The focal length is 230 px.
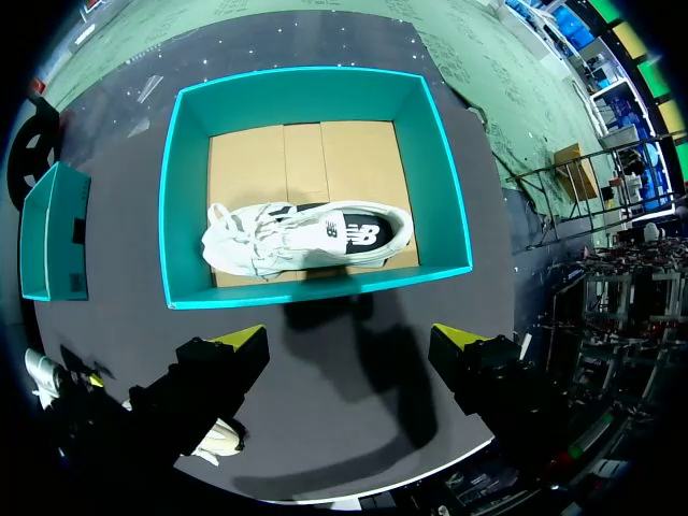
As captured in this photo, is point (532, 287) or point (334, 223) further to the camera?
point (532, 287)

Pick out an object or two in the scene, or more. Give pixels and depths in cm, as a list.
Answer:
- white shoe (306,238): 26.2 cm

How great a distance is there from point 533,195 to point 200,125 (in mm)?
2203

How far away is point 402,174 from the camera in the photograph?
1.293 ft

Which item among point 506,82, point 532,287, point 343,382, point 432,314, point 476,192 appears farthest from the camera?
point 506,82

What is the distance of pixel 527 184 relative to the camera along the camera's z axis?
1437mm

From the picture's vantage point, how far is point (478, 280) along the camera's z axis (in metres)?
0.42

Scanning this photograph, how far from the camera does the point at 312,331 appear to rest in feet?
1.15

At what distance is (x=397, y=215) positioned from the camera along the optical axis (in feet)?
0.86

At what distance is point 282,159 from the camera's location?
0.35 metres

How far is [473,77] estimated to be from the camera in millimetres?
1478

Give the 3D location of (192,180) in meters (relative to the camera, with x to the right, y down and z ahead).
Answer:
(-0.235, -0.102, 0.274)

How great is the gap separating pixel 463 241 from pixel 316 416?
39.2 centimetres

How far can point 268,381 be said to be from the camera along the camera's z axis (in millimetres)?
329

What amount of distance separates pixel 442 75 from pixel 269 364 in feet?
7.08

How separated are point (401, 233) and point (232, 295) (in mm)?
208

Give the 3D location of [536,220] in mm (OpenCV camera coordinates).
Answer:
(1634, -234, 1479)

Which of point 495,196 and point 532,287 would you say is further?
point 532,287
